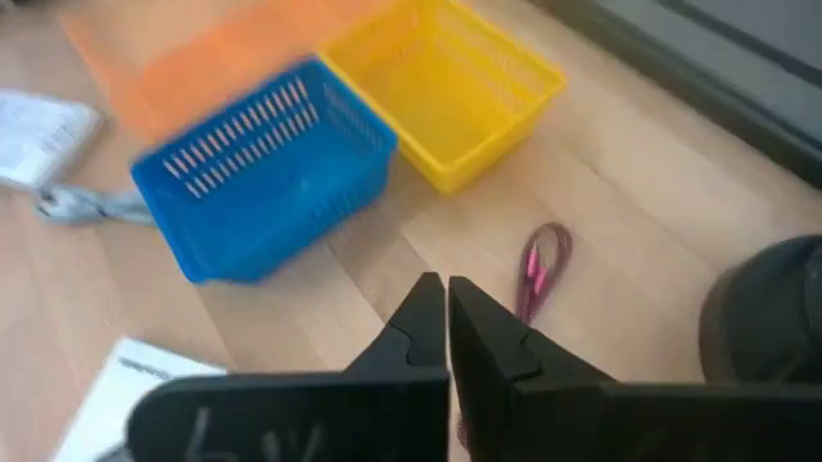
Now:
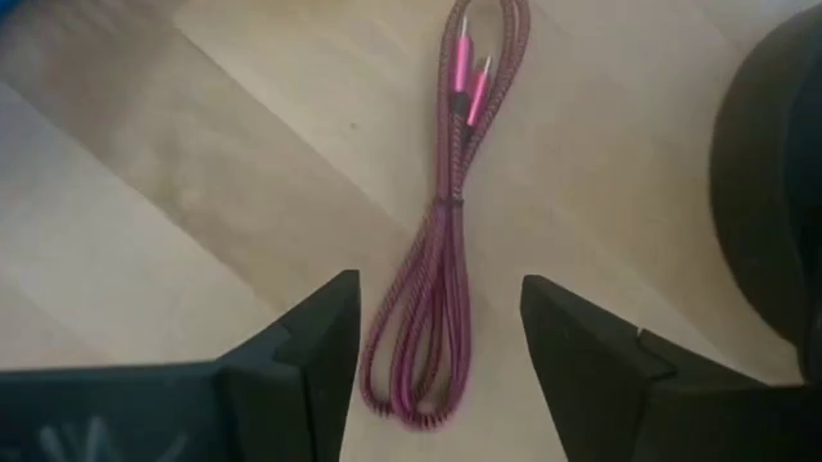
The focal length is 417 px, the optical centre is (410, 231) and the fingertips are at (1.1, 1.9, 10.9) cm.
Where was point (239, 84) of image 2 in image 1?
[423, 259]
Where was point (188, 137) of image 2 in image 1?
[395, 280]
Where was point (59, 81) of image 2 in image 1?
[348, 250]
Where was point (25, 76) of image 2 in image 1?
[336, 246]
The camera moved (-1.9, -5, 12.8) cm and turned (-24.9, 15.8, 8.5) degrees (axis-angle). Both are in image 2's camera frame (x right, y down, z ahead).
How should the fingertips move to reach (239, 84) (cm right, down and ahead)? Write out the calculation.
Same point in image 1: (423, 259)
Lens distortion: small
With the camera's turn undone = (423, 259) rotated by (24.9, -15.8, -8.5) degrees = (291, 75)
Parallax in x = 291 - 239 = 52 px
Pixels from centre = 291 - 410 = -119 px
Depth = (focal length × move right - pixels from centre × move ahead) / parallax = (417 × (-1.9) - (-119) × 12.8) / 52 = (-792.3 - (-1523.2)) / 52 = 730.9 / 52 = 14.1 cm
Right of the camera = (x - centre x) × depth / focal length = (239 - 410) × 14.1 / 417 = -5.8 cm
Down from the camera = (y - centre y) × depth / focal length = (84 - 231) × 14.1 / 417 = -5.0 cm
From the fingertips = (right, down, depth) - fingertips = (-5.8, -5.0, 14.1) - (1.1, 1.9, 10.9) = (-6.9, -6.9, 3.2) cm
Would closing now pinch that exact spot? no
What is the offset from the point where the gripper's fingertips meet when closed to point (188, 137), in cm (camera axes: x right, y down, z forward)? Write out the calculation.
Same point in image 1: (395, 280)
Lens distortion: small
With the camera's turn undone = (395, 280) rotated by (24.9, -15.8, -8.5) degrees = (264, 102)
Parallax in x = 264 - 188 = 76 px
Pixels from centre = 264 - 410 = -146 px
Depth = (focal length × move right - pixels from centre × move ahead) / parallax = (417 × (-1.9) - (-146) × 12.8) / 76 = (-792.3 - (-1868.8)) / 76 = 1076.5 / 76 = 14.2 cm
Right of the camera = (x - centre x) × depth / focal length = (188 - 410) × 14.2 / 417 = -7.6 cm
Down from the camera = (y - centre y) × depth / focal length = (137 - 231) × 14.2 / 417 = -3.2 cm
From the fingertips = (right, down, depth) - fingertips = (-7.6, -3.2, 14.2) - (1.1, 1.9, 10.9) = (-8.7, -5.1, 3.3) cm
Would closing now pinch that exact spot? no
